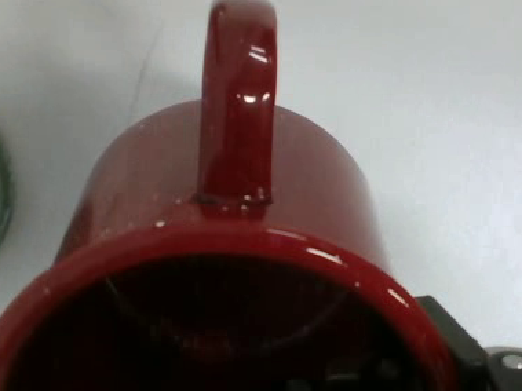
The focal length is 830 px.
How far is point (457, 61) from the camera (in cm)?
29.8
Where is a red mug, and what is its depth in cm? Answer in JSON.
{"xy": [171, 331], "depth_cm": 23.7}
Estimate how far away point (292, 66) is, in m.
0.297
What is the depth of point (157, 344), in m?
0.233
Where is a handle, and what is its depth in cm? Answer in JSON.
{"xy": [241, 28], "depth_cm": 13.8}
